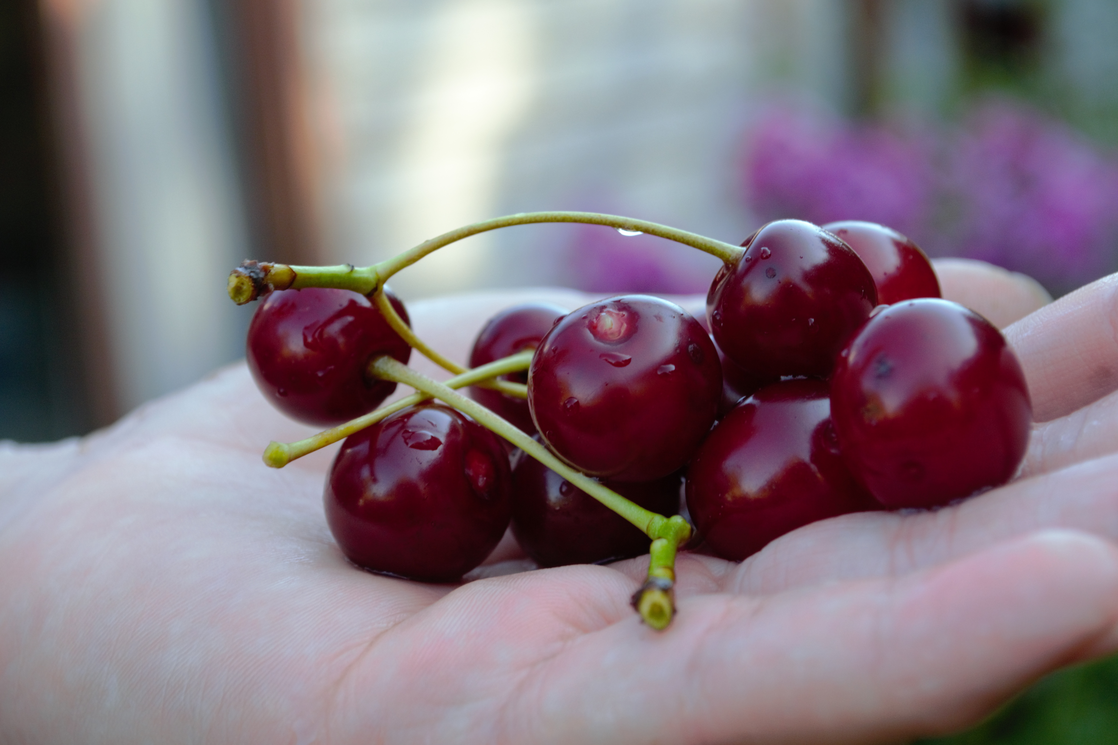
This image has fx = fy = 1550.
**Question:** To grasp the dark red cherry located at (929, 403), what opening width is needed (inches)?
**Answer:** approx. 0.8 inches

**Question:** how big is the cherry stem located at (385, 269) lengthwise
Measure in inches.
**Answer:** approx. 2.2 inches

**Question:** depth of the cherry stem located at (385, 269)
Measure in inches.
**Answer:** approx. 6.8 inches

